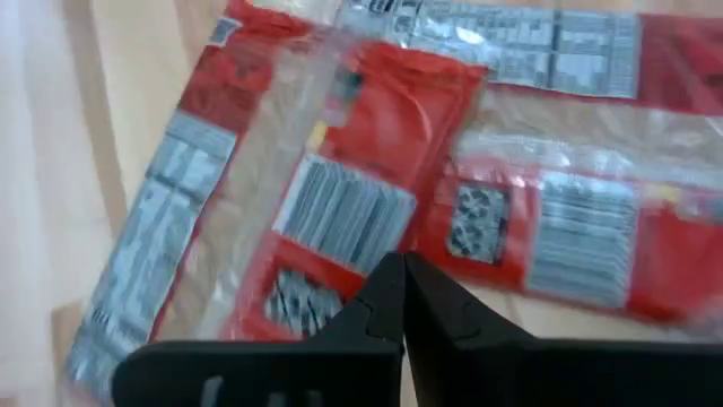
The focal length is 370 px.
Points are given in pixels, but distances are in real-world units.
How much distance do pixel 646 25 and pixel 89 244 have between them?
23.7 cm

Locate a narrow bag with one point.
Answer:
(338, 204)

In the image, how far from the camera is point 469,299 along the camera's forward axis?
74mm

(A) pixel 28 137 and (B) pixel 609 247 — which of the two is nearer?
(B) pixel 609 247

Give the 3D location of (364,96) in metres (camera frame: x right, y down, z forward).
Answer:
(0.000, -0.039, 0.131)

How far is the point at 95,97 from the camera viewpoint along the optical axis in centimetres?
18.6

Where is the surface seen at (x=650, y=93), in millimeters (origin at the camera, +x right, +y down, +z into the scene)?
(96, -37, 121)

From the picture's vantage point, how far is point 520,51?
0.434 ft

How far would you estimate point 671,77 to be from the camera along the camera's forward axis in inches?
4.77

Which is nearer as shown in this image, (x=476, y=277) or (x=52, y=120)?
(x=476, y=277)

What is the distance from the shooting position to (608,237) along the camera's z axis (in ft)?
0.37

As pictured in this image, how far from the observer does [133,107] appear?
17.7 centimetres

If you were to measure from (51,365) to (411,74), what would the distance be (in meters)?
0.19

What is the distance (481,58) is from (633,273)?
0.09 metres

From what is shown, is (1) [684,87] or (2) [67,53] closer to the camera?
(1) [684,87]

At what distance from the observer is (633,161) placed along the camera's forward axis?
118 millimetres

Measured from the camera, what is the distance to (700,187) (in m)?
0.11

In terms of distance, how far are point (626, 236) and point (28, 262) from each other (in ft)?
0.79
